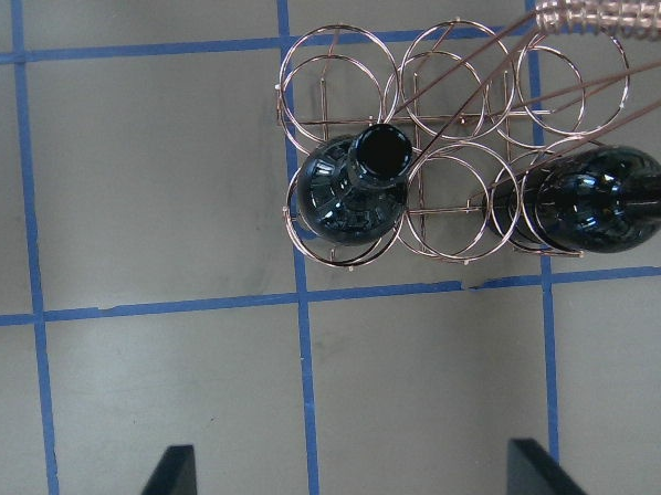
Keeping the bottle at [349, 203] visible while masking the coiled handle, from which side of the image should a card slide in: left or right?
[1] right
[2] left
=> 1
Suppose you list the objects from nearest to farthest relative to the camera. Is the bottle at [349, 203] listed earlier than the coiled handle?
[1] no
[2] yes
=> 1
A card covers exactly one half of the image, left or right. Which half must it be if the coiled handle is hidden?
[1] right
[2] left
=> 1
Which of the coiled handle or the bottle at [349, 203] survives longer if the picture is cropped upward from its bottom?
[1] the bottle
[2] the coiled handle
=> 2
Of the coiled handle and the bottle at [349, 203], is the bottle at [349, 203] the one that isn't nearer the camera?
[1] yes
[2] no
=> 1
